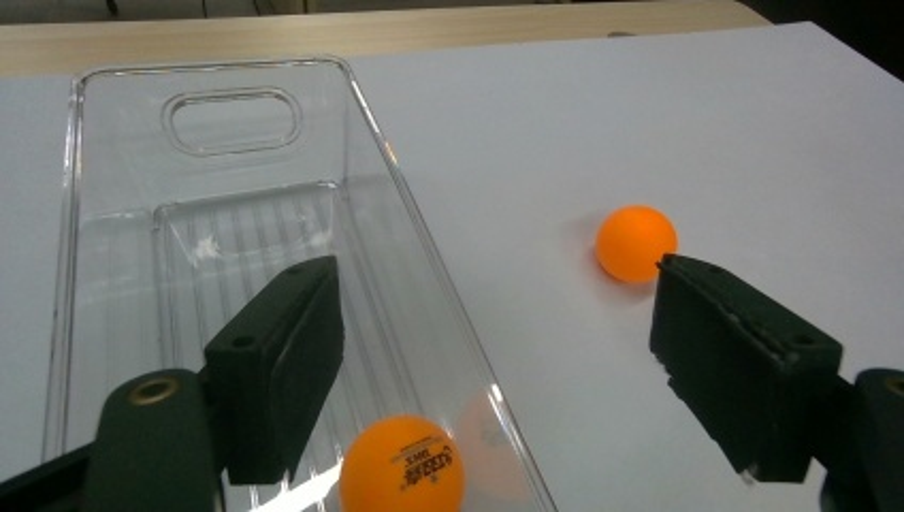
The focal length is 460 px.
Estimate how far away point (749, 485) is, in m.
0.193
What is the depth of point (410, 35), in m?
0.395
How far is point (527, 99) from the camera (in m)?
0.329
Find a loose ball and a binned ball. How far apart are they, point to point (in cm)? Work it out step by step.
Loose ball: at (636, 244), depth ≈ 22.3 cm
Binned ball: at (401, 466), depth ≈ 12.9 cm
Gap across the image ≈ 12.2 cm
Depth gap = 22.3 − 12.9 = 9.4 cm
Total distance = √(gap across the image² + depth gap²) = √(12.2² + 9.4²) = 15.4 cm
